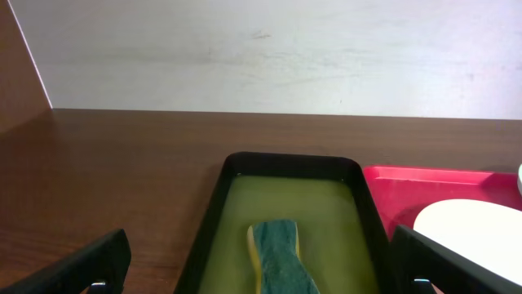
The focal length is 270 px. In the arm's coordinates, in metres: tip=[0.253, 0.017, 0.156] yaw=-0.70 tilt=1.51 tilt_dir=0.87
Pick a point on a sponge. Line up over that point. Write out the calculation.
Sponge: at (283, 277)
Where the gripper would land: below the image
Error right in the image: about 0.020 m
Error up in the image: about 0.077 m
Image right, in the arm's axes = (cos(yaw), sin(yaw)) = (cos(-0.70), sin(-0.70)) = (0.765, -0.644)
Image up, in the arm's axes = (-sin(yaw), cos(yaw)) = (0.644, 0.765)
Move = error right * image right + error up * image up = 0.020 * (0.765, -0.644) + 0.077 * (0.644, 0.765) = (0.065, 0.046) m
Goal = tip + move = (0.253, 0.017) + (0.065, 0.046) = (0.318, 0.063) m
Length of the move = sqrt(0.065^2 + 0.046^2) = 0.080 m
Already lined up (within 0.02 m)? 0.080 >= 0.02, so no
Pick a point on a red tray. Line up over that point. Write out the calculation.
Red tray: at (406, 188)
Where the gripper would land: below the image
Error right in the image: about 0.211 m
Error up in the image: about 0.237 m
Image right, in the arm's axes = (cos(yaw), sin(yaw)) = (cos(-0.70), sin(-0.70)) = (0.765, -0.644)
Image up, in the arm's axes = (-sin(yaw), cos(yaw)) = (0.644, 0.765)
Move = error right * image right + error up * image up = 0.211 * (0.765, -0.644) + 0.237 * (0.644, 0.765) = (0.314, 0.045) m
Goal = tip + move = (0.253, 0.017) + (0.314, 0.045) = (0.567, 0.062) m
Length of the move = sqrt(0.314^2 + 0.045^2) = 0.317 m
Already lined up (within 0.02 m)? 0.317 >= 0.02, so no
